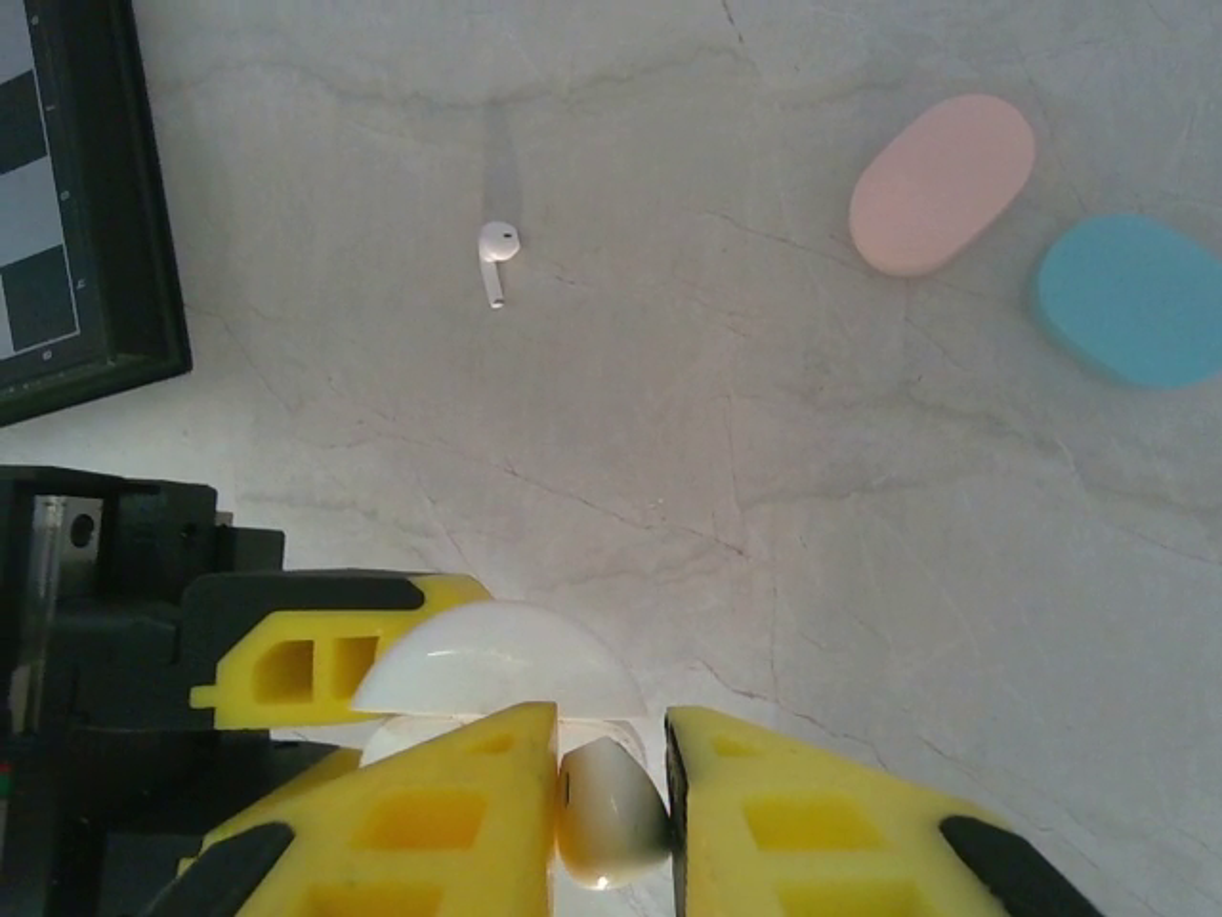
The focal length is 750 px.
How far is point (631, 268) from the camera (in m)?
0.292
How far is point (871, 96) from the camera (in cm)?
26.4
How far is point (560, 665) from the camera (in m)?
0.117
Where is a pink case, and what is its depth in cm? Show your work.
Position in the image: (942, 184)
Edge pixels: (895, 138), (985, 228)
Span in the image = √((985 - 895)² + (228 - 138)²) = 127 px
Real span ≈ 4.1 cm
Distance = focal length · real span / span in the image = 750 · 4.1 / 127 = 24.2 cm
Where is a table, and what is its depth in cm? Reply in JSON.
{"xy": [764, 478], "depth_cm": 27.8}
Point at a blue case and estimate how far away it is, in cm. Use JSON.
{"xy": [1140, 300], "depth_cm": 22.1}
